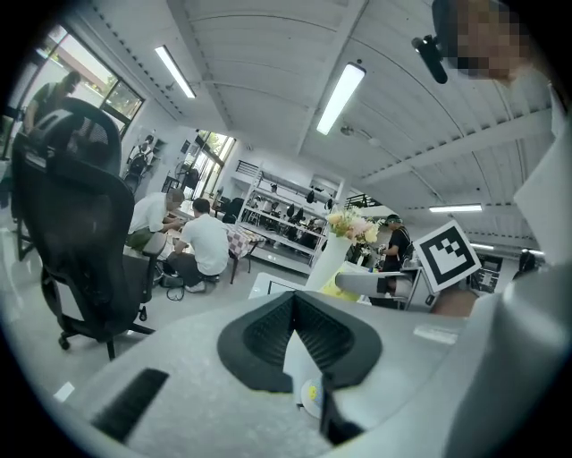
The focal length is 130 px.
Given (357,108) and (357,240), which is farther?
(357,108)

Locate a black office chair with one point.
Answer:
(72, 233)

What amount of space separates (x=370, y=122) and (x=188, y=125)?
456.4cm

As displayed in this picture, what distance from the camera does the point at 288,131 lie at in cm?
262.0

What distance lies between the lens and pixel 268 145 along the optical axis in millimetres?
3135

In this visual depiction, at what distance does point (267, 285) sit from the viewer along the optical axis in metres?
0.421

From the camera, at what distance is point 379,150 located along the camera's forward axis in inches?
82.72

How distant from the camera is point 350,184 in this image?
11.105 ft

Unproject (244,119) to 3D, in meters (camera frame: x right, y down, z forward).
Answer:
(-1.088, -2.488, 2.590)

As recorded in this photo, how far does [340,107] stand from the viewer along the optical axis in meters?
1.269

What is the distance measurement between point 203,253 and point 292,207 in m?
1.888

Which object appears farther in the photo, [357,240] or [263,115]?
[263,115]

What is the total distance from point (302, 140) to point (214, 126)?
251.3 centimetres

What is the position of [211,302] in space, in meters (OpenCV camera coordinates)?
(-0.798, 0.775, 1.132)

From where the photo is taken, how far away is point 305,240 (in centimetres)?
362.3

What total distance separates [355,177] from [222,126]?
3.851 metres

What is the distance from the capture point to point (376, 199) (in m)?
3.531

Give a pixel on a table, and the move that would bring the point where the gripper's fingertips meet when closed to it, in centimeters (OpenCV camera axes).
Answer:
[239, 240], offset (-61.8, 12.1, 144.2)

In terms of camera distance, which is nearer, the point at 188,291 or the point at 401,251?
the point at 188,291
